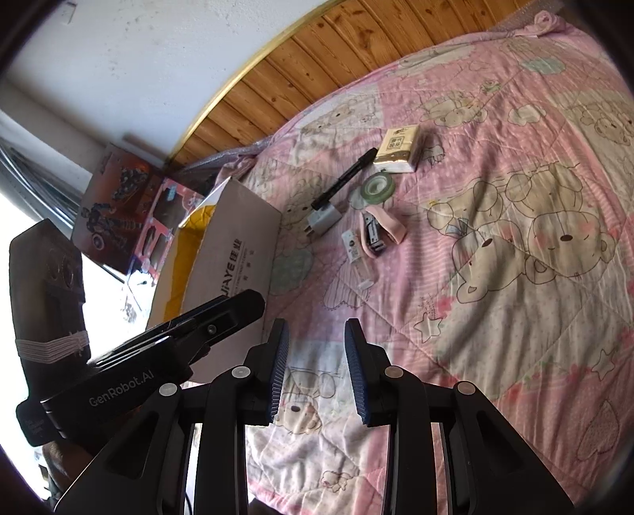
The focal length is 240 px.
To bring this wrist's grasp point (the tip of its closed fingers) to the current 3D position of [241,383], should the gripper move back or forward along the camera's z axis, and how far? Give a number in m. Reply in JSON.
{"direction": "back", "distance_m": 0.056}

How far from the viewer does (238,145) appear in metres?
0.715

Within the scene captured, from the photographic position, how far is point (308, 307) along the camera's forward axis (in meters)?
0.298

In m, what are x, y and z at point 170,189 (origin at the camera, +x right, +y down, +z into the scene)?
(-0.502, -0.256, 0.726)

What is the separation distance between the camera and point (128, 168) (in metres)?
0.684

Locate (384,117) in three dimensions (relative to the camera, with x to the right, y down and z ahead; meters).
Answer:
(0.125, -0.256, 0.362)

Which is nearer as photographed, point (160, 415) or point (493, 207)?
point (160, 415)

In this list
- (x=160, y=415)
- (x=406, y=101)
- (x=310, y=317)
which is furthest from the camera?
(x=406, y=101)

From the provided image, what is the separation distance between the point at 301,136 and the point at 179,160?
54.2 centimetres

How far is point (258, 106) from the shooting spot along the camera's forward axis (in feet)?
1.887

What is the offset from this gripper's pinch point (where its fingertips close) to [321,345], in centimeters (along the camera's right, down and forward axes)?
(0.8, 5.5, 13.1)

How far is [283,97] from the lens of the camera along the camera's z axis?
1.793ft

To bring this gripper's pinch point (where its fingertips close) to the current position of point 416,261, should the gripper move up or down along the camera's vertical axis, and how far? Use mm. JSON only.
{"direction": "up", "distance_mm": 38}

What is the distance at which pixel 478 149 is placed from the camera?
218 millimetres

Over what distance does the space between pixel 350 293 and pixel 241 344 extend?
158mm

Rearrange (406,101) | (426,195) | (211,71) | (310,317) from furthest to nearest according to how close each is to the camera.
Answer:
(211,71)
(406,101)
(310,317)
(426,195)

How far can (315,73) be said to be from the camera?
18.63 inches

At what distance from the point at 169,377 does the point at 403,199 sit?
28.0cm

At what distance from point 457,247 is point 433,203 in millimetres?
63

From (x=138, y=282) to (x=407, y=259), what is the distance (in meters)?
0.893

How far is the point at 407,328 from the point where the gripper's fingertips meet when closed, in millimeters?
116

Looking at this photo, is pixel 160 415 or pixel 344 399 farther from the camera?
pixel 344 399

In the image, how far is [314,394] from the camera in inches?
9.25

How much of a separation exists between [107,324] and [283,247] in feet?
16.336

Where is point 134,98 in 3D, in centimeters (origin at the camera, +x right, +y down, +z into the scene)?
(-59.9, -54.8, 50.8)

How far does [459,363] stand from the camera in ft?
0.521

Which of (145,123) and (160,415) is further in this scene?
(145,123)
